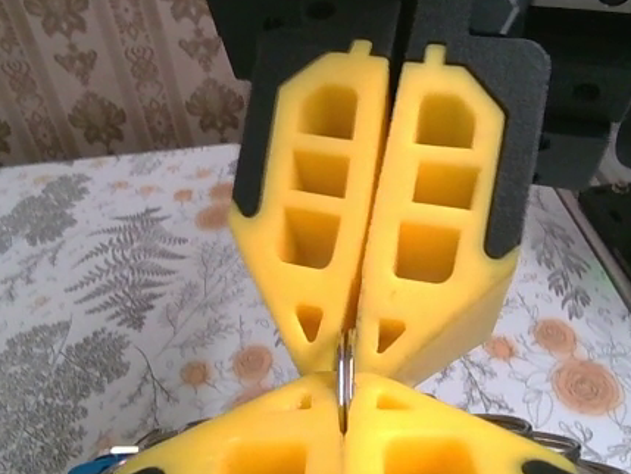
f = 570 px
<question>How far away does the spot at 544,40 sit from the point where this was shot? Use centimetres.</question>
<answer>12.6 cm</answer>
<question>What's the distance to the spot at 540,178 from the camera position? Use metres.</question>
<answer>0.151 m</answer>
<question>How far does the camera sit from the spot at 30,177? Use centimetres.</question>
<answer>62.8 cm</answer>
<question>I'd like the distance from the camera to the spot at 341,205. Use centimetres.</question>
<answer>10.1 cm</answer>
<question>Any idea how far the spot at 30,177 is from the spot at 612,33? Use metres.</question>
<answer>0.632 m</answer>
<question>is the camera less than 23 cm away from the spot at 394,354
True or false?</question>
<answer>true</answer>
